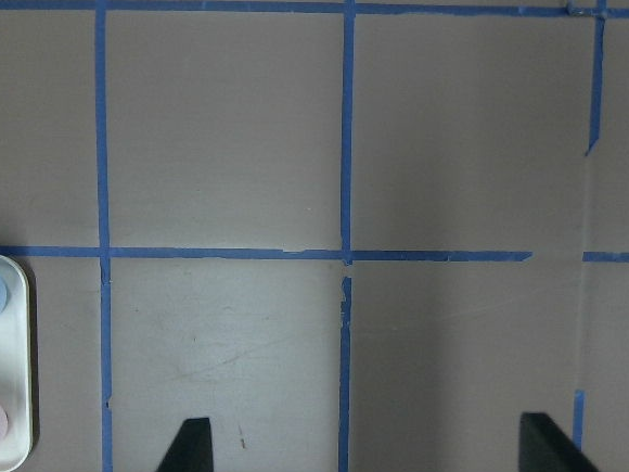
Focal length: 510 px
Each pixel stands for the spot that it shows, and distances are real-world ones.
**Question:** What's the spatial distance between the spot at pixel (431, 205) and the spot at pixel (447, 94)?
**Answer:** 10.7 cm

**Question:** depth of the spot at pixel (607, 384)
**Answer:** 50.8 cm

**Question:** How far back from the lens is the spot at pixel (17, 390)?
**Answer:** 51.3 cm

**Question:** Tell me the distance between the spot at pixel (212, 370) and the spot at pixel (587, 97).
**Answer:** 45.7 cm

